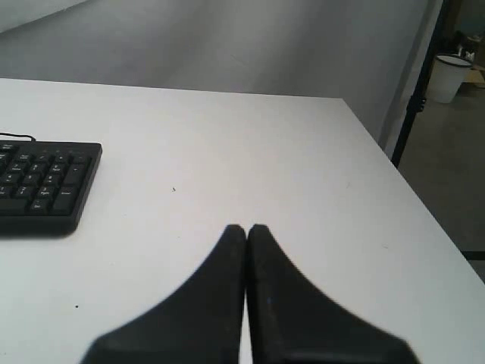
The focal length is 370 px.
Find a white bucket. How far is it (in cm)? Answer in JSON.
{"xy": [454, 76], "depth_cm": 287.9}
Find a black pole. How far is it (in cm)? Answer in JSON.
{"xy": [420, 86], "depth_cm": 93.1}
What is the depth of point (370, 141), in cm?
58.7
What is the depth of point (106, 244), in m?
0.348
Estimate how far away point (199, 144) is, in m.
0.519
